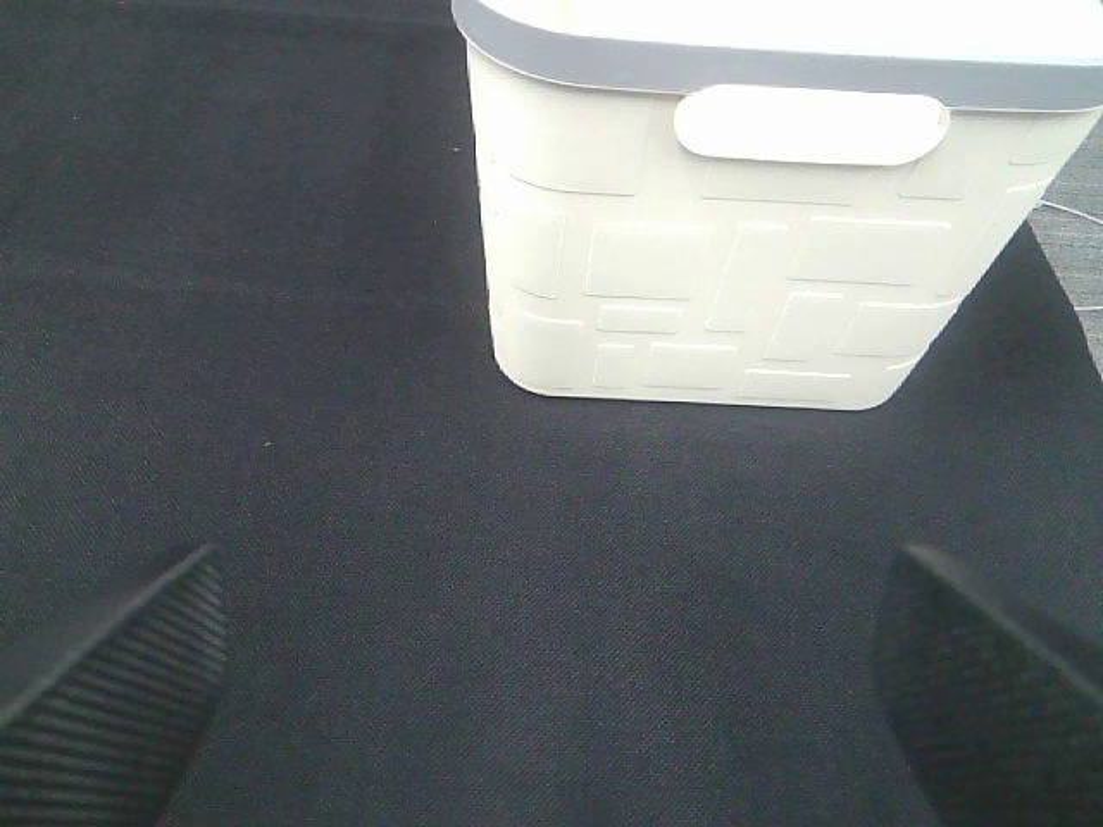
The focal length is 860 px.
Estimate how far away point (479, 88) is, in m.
0.300
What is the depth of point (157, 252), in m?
0.463
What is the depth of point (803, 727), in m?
0.328
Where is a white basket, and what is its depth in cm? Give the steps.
Pixel: (759, 242)
Endpoints: (481, 205), (1034, 205)
Span in pixels = 1034 - 481 = 553 px
True span ≈ 20.4 cm
Depth = focal length × true span / span in pixels = 860 × 20.4 / 553 = 31.7 cm
